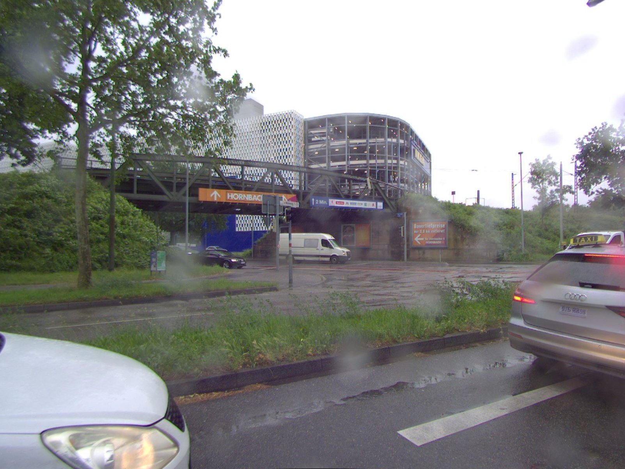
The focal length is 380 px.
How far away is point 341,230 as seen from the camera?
4455 centimetres

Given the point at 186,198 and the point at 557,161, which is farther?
the point at 557,161

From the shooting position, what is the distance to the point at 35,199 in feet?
78.2

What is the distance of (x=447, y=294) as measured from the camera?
732 cm

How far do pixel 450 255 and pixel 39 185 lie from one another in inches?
1382

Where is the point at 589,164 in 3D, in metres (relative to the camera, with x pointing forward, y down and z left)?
(56.93, -10.13, -41.66)

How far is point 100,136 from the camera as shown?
48.7 ft

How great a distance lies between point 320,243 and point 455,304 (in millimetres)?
26304

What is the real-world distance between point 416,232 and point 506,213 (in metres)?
13.0

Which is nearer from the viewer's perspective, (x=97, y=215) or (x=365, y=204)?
(x=97, y=215)

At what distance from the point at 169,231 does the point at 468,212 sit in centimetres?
4418

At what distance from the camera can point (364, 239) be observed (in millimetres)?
43296

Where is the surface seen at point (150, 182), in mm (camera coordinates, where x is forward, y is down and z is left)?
(31755, -4041, 13155)

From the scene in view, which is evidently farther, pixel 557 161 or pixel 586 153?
pixel 586 153

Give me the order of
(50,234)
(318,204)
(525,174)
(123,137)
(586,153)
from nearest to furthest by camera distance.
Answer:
1. (123,137)
2. (50,234)
3. (318,204)
4. (525,174)
5. (586,153)

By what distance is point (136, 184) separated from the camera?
31.3 meters

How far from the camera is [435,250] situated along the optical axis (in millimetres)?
40005

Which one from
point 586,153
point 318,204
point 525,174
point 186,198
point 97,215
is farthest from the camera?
point 586,153

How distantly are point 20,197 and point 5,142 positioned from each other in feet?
25.7

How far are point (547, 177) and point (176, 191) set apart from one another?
41646mm

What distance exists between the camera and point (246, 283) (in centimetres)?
1354

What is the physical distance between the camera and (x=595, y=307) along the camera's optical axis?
3595 mm

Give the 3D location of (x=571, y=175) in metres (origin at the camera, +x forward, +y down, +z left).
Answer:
(59.86, -8.93, -40.97)
